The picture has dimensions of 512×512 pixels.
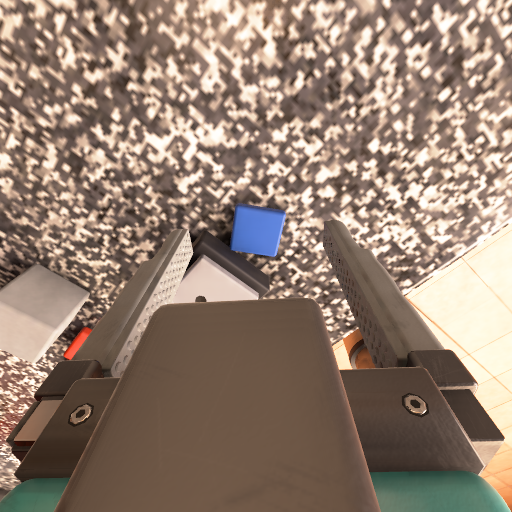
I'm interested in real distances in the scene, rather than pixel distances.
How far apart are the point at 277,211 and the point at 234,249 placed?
45mm

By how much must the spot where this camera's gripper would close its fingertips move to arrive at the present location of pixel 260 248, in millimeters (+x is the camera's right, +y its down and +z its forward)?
(3, 6, 46)

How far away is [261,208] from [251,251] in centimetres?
3.5

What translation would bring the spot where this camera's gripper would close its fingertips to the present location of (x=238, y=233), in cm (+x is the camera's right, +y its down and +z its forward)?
(-1.4, -0.6, 4.0)

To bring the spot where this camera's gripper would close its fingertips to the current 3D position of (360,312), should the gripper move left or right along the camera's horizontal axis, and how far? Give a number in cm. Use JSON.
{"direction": "right", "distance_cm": 4.0}

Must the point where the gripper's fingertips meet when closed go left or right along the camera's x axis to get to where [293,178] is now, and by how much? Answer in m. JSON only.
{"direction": "right", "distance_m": 0.027}

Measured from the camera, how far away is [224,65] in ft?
0.536

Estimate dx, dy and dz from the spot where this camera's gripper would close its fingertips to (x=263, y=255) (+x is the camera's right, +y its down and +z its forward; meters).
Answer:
(0.006, 0.011, 0.060)

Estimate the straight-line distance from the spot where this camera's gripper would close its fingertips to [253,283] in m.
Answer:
0.058

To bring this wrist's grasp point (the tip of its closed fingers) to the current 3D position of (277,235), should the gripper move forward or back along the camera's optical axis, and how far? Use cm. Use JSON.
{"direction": "forward", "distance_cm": 4.0}

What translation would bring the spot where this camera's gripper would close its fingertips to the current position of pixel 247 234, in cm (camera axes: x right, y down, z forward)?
(-0.7, -0.5, 4.0)

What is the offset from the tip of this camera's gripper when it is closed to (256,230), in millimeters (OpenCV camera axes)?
(0, -8, 39)

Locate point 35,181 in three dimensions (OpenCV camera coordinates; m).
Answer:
(-0.161, -0.054, 0.199)

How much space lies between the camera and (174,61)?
163mm

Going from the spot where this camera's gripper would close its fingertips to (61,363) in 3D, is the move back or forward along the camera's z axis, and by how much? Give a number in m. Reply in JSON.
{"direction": "back", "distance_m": 0.090}

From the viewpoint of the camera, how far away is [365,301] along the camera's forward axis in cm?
9.9

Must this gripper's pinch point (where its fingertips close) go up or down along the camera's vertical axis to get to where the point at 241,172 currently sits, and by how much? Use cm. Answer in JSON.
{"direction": "up", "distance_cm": 4.8}

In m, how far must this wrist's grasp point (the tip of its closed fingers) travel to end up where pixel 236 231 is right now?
0.043

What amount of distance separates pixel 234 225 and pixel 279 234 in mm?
35

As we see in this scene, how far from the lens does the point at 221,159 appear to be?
0.624 feet
